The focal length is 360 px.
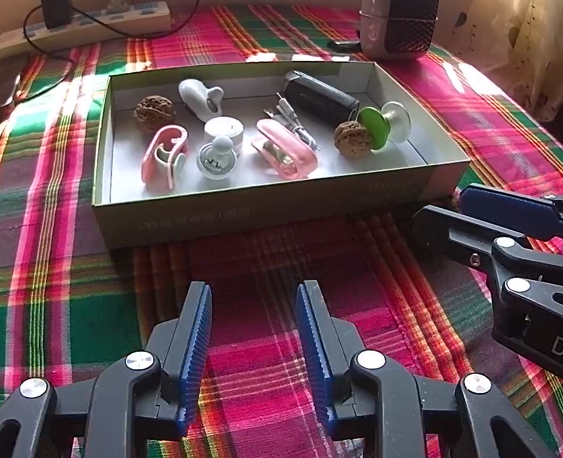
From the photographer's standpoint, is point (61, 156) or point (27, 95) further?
point (27, 95)

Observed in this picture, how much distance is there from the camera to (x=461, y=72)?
529mm

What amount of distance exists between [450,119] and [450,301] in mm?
268

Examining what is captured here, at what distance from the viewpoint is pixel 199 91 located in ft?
0.95

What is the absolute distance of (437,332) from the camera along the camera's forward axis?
0.698 ft

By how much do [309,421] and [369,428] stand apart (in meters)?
0.12

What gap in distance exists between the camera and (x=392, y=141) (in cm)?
32.4

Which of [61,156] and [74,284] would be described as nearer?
[74,284]

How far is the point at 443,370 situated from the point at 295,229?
140 mm

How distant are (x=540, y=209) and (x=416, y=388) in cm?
15.2

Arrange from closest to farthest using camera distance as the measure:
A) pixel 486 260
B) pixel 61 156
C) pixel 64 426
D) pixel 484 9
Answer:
pixel 64 426
pixel 486 260
pixel 61 156
pixel 484 9

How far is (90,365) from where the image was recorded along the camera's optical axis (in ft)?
0.54

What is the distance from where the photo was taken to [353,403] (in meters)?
0.07

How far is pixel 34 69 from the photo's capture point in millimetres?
354

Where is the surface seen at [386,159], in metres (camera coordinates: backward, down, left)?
(-0.314, -0.062, -0.097)

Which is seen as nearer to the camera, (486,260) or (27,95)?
(486,260)

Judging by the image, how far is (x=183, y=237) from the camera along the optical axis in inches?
8.96

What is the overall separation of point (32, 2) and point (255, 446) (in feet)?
2.23

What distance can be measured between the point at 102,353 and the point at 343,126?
250mm

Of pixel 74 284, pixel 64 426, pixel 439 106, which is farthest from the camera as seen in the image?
pixel 439 106

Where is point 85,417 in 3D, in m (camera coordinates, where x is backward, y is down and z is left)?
(-0.063, 0.043, 0.042)

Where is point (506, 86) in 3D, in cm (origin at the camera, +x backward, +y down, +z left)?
(-76.6, -36.3, -61.6)

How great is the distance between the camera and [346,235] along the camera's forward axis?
0.25 meters
